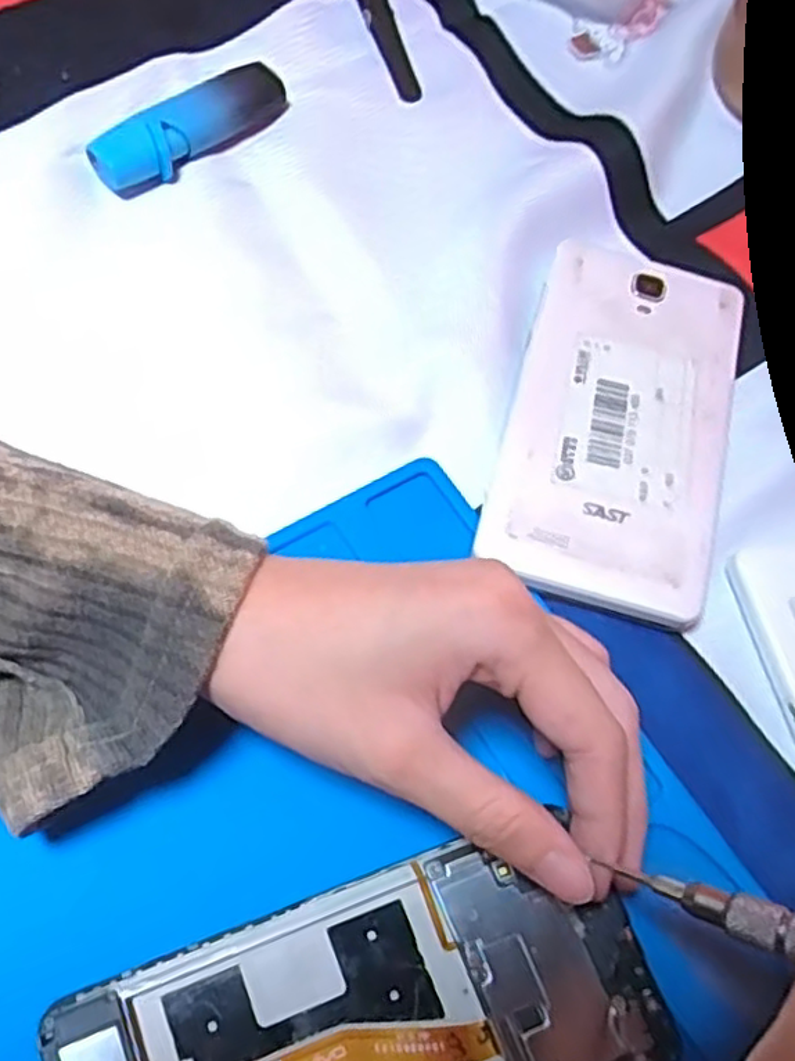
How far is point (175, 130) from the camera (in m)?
0.309
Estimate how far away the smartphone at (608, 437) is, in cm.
27.1
